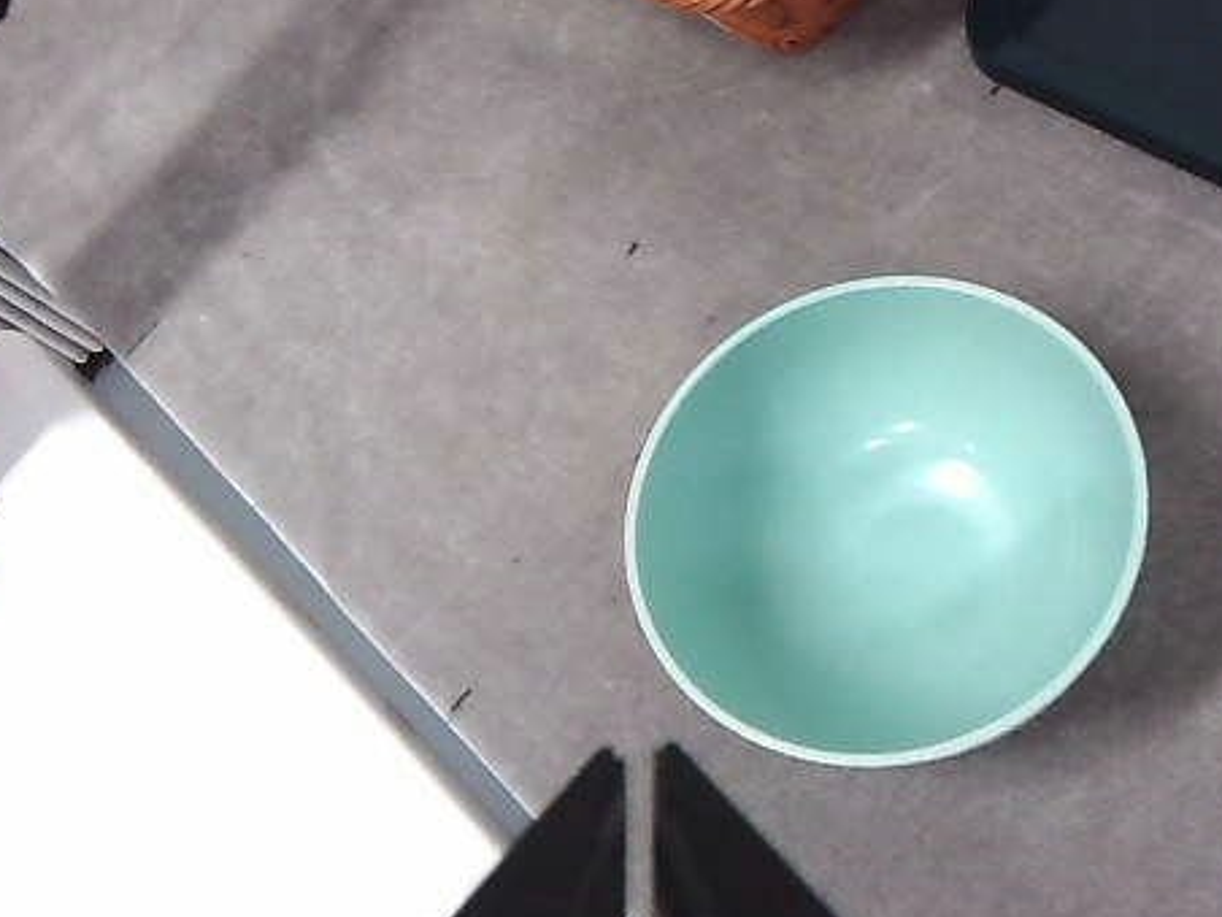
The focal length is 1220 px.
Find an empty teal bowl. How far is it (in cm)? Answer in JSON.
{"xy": [888, 520], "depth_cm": 33.6}
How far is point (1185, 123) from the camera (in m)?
0.34
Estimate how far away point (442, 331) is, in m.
0.42
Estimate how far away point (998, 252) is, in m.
0.35
